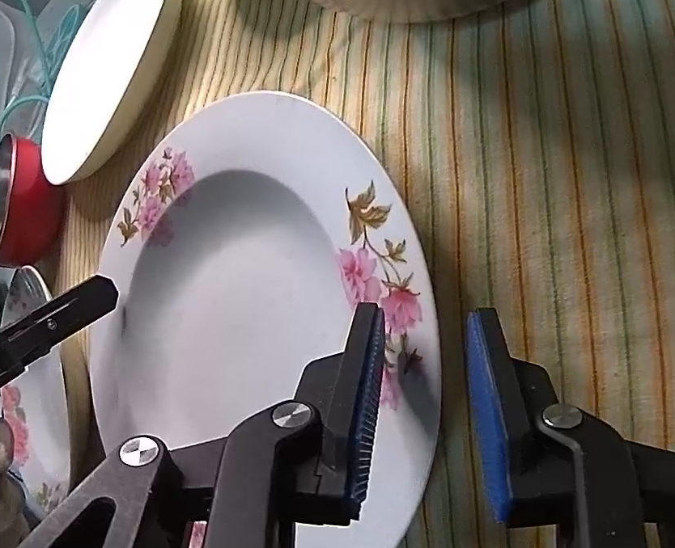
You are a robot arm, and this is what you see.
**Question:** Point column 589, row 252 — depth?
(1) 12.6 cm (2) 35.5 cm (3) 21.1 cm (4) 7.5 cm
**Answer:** 1

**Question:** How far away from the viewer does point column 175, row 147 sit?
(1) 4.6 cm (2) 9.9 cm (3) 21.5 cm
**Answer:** 3

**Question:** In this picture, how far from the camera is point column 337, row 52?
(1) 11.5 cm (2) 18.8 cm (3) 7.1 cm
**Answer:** 2

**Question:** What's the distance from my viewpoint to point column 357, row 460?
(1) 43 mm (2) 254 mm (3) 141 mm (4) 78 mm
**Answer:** 4

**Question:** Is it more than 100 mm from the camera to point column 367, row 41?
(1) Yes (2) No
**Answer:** 1

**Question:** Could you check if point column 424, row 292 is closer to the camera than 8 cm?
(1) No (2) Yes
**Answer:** 1

